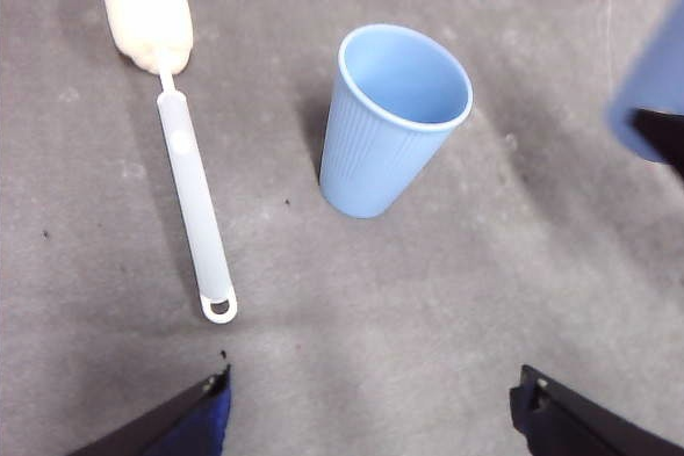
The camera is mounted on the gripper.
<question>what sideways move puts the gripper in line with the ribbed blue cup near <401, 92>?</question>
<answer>Right: 1.8 cm</answer>
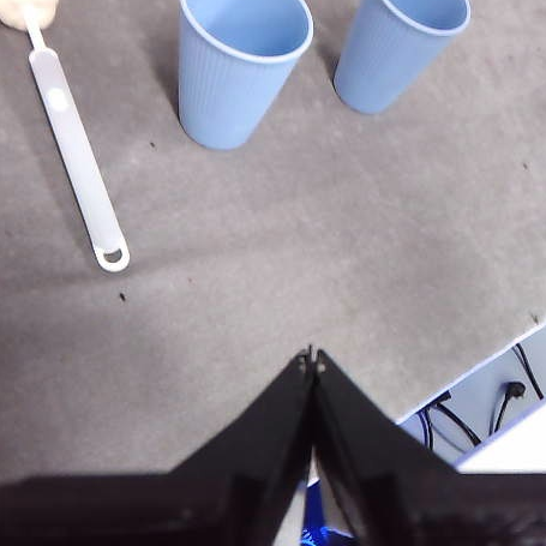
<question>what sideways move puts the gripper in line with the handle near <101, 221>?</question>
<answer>Left: 13.1 cm</answer>
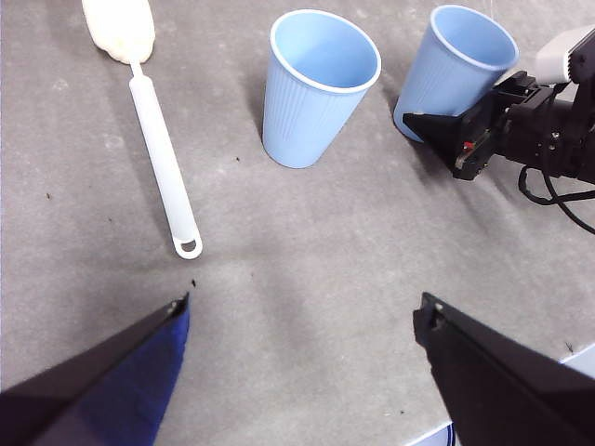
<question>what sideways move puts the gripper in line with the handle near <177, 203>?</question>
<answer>Left: 9.4 cm</answer>
